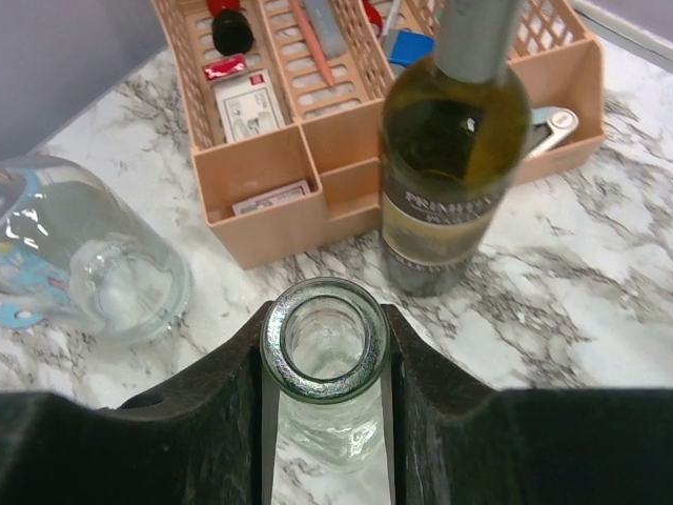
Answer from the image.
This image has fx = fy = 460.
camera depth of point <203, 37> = 19.7in
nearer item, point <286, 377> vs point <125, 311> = point <286, 377>
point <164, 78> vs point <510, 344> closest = point <510, 344>
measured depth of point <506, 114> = 7.4in
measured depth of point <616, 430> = 1.2in
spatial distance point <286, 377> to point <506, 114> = 5.7in
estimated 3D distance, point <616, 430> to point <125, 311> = 13.8in
